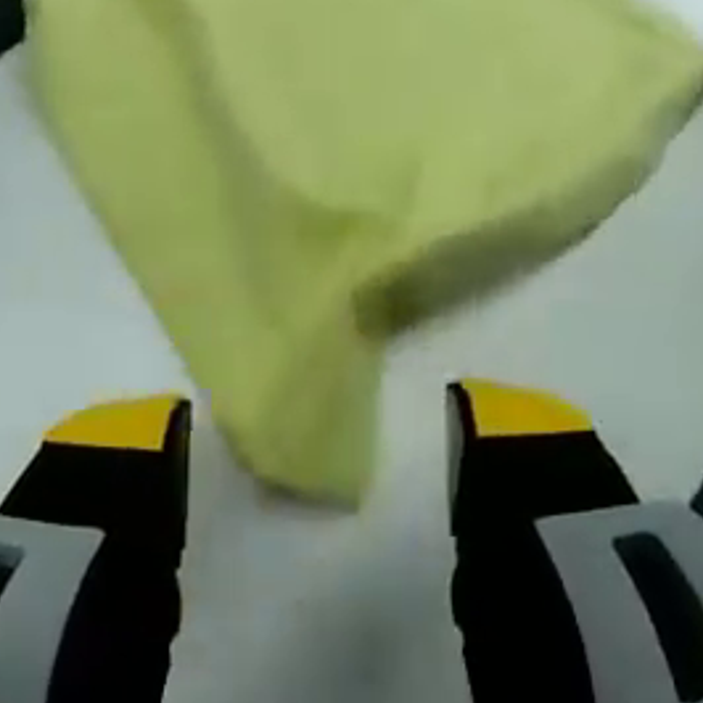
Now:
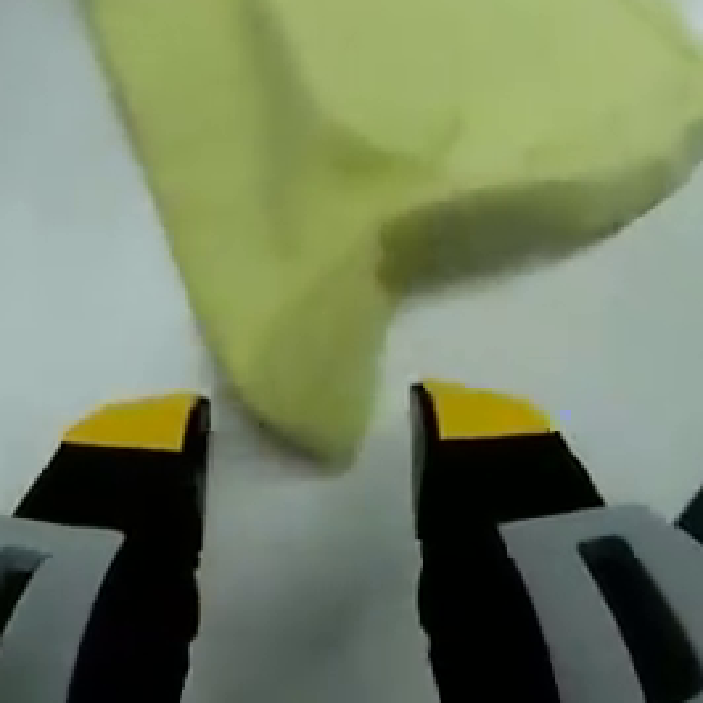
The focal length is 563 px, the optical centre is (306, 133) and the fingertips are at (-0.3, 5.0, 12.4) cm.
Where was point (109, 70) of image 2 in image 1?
[76, 173]
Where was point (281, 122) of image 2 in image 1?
[243, 198]
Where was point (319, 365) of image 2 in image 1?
[315, 420]
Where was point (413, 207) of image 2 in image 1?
[378, 269]
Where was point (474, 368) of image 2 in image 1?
[494, 373]
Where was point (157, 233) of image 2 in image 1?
[147, 323]
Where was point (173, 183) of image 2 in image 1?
[154, 272]
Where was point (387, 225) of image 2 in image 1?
[356, 291]
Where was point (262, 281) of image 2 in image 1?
[251, 349]
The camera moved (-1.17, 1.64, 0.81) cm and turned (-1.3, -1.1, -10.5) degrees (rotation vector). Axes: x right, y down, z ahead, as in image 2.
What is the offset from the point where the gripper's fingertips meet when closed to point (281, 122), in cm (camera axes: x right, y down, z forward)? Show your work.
Same point in image 1: (243, 198)
Lens distortion: small
With the camera's turn undone = (243, 198) rotated by (1.3, 1.1, 10.5) degrees = (244, 174)
Parallax in y = 174 - 122 = 52 px
Pixels from centre = 174 - 133 = 41 px
Depth = (focal length * move down - pixels from centre * move ahead) / parallax = (563 * 1.64 - 41 * 0.81) / 52 = (923.32 - 33.21) / 52 = 890.11 / 52 = 17.1 cm
Right of the camera = (x - centre x) * depth / focal length = (281 - 306) * 17.1 / 563 = -0.8 cm
Down from the camera = (y - centre y) * depth / focal length = (122 - 133) * 17.1 / 563 = -0.3 cm
Offset = (right, down, depth) - fingertips = (-0.8, -0.3, 17.1) - (-0.3, 5.0, 12.4) = (-0.5, -5.3, 4.7) cm
Between the fingers? no
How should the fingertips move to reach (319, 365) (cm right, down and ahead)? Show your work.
Same point in image 1: (315, 420)
Lens distortion: too large to triangulate
Depth ~ 13.2 cm
Right of the camera ~ 0.3 cm
Down from the camera ~ 5.8 cm
Offset = (right, down, depth) - fingertips = (0.3, 5.8, 13.2) - (-0.3, 5.0, 12.4) = (0.6, 0.8, 0.8) cm
Between the fingers? maybe
